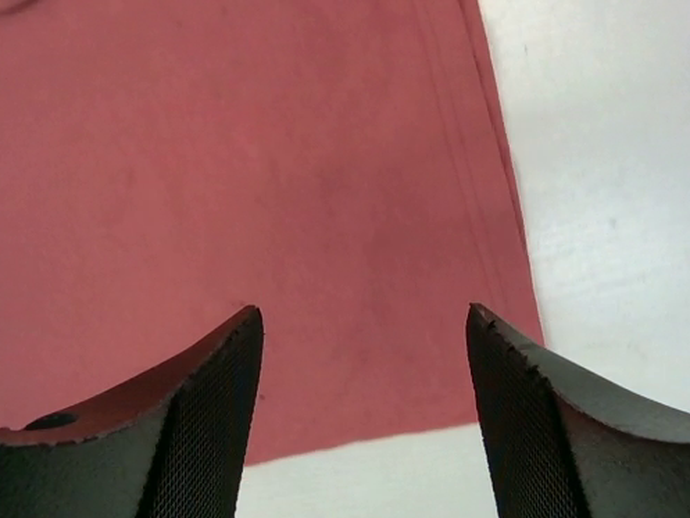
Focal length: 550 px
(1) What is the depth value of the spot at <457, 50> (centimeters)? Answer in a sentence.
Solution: The range from the camera to the spot at <457, 50> is 24.2 centimeters.
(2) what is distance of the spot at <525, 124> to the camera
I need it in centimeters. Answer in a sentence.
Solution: The z-distance from the camera to the spot at <525, 124> is 24.6 centimeters.
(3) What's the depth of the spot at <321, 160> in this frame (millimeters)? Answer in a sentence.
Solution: From where the picture was taken, the spot at <321, 160> is about 266 millimeters away.
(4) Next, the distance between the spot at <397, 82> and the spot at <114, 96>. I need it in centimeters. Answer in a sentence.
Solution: As the crow flies, the spot at <397, 82> to the spot at <114, 96> is 14.2 centimeters.
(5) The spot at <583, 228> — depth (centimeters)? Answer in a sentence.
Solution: The spot at <583, 228> has a depth from the camera of 25.3 centimeters.
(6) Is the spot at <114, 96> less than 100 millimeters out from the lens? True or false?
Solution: False.
